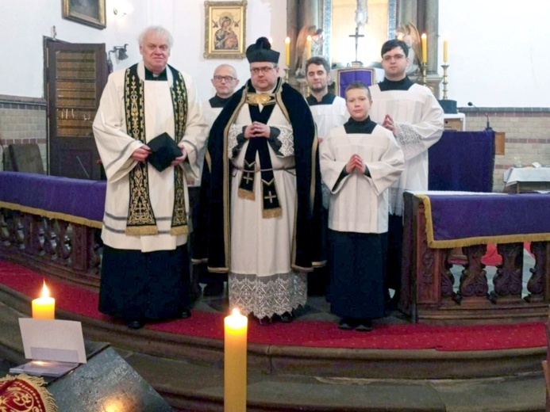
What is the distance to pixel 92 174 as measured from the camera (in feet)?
29.8

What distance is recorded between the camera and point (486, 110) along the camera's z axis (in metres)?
10.2

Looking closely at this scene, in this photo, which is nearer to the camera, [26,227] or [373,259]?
[373,259]

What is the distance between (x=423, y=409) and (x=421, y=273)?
102 centimetres

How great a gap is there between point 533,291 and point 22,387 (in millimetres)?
3271

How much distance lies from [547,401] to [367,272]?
1600 mm

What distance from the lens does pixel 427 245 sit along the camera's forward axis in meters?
3.97

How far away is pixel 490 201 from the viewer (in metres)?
4.00

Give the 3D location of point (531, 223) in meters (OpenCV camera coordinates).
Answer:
(1.59, 0.11, 4.02)

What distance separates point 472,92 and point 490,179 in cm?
520

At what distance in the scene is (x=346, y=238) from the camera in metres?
3.81

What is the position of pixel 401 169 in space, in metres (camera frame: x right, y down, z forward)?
(0.74, -0.22, 3.77)

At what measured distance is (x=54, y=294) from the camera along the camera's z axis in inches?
186

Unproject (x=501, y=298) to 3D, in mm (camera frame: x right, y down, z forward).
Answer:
(1447, 591, 4141)

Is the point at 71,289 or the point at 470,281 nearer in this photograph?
the point at 470,281

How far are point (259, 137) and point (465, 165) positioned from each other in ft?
7.99

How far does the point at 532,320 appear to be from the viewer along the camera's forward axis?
13.4 feet

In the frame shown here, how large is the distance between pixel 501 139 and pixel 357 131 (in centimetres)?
364

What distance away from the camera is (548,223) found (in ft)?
13.2

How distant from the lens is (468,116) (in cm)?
1031

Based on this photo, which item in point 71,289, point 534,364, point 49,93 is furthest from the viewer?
point 49,93

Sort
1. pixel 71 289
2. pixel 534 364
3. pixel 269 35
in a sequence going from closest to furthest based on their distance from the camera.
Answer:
pixel 534 364
pixel 71 289
pixel 269 35

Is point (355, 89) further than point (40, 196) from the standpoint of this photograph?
No
